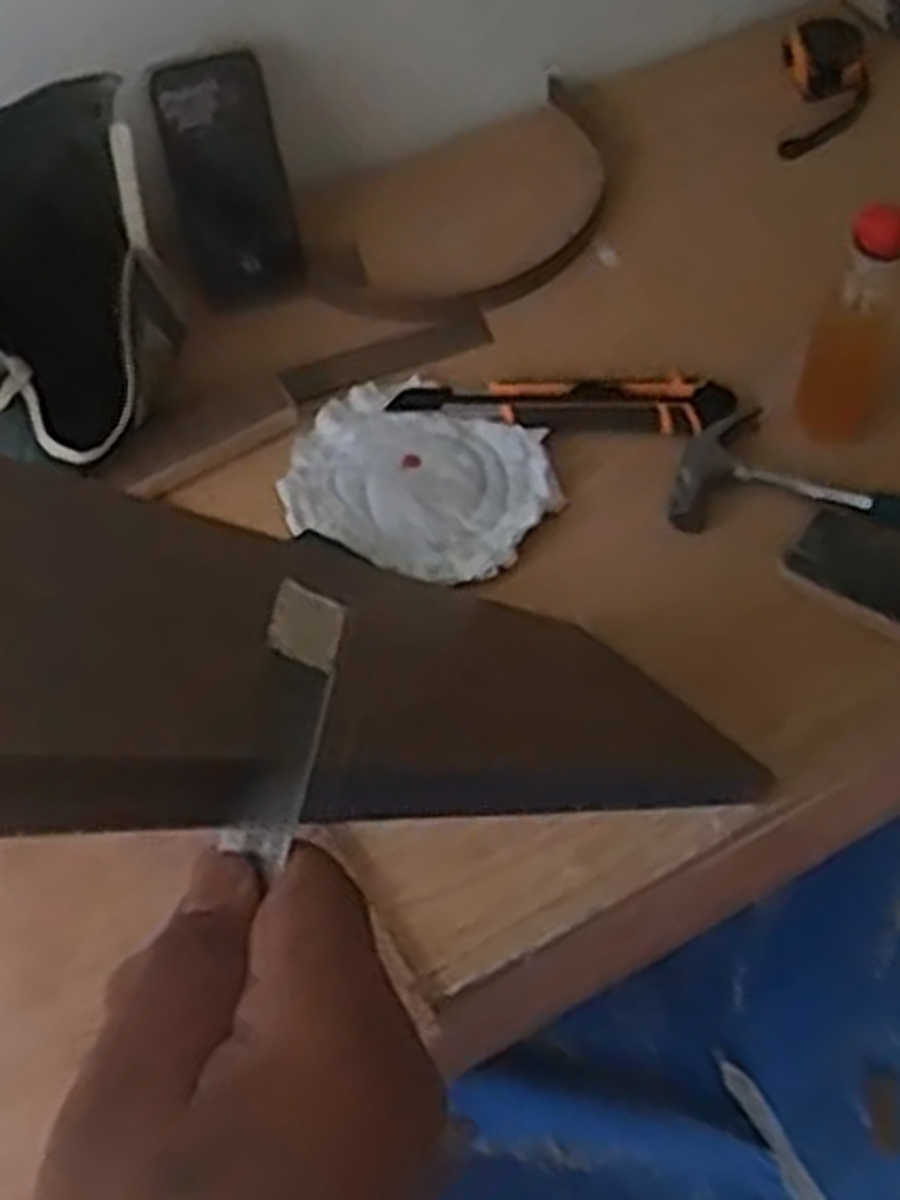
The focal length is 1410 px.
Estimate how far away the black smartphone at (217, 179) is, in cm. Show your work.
Edge pixels: (199, 56), (256, 305)
True size across the view ≈ 18.1 cm
Size in pixels = √((256 - 199)² + (305 - 56)²) = 255 px
Distance from the camera = focal length × true size / size in pixels = 1410 × 18.1 / 255 = 100.1 cm
